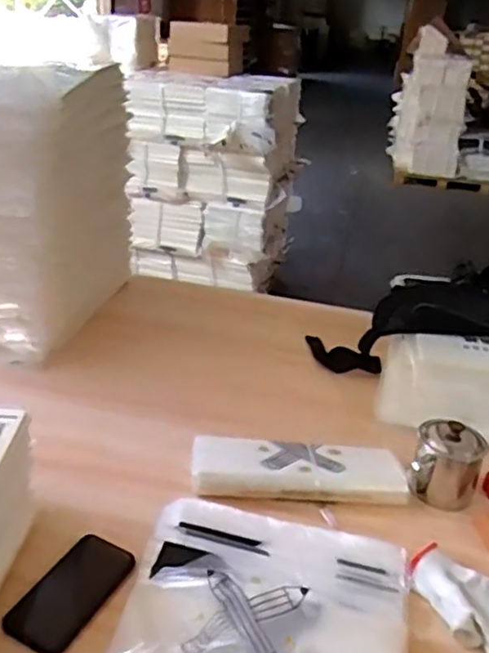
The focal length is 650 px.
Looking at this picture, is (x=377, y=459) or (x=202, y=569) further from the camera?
(x=377, y=459)

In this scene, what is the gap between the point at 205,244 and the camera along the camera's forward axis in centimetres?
262.7

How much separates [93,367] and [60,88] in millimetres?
497

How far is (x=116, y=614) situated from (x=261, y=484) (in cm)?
26.1

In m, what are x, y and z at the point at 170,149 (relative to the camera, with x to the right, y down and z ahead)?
(-0.295, -0.701, 2.501)

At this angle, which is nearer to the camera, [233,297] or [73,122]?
[73,122]

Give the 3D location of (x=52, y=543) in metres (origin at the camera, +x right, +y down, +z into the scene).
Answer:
(-0.233, 0.261, 0.797)

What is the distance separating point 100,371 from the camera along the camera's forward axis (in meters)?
1.165

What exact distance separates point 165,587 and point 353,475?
304mm

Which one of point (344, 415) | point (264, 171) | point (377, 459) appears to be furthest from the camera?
point (264, 171)

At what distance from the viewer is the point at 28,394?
1.066 meters

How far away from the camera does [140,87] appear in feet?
8.262

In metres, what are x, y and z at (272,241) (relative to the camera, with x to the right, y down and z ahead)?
(0.117, -0.368, 2.762)

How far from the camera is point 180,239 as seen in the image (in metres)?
2.664

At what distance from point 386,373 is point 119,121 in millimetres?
654

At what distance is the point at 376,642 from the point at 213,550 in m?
0.198

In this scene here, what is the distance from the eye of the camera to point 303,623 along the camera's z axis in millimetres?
695

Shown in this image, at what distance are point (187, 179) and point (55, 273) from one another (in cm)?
160.8

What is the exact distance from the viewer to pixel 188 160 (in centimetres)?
254.3

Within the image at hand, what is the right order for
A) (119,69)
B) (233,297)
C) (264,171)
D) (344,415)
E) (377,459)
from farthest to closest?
(264,171) > (233,297) > (119,69) > (344,415) > (377,459)

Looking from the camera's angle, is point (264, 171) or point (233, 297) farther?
point (264, 171)

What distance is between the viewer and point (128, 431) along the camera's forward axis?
1.029 meters

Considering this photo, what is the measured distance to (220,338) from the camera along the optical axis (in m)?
1.300
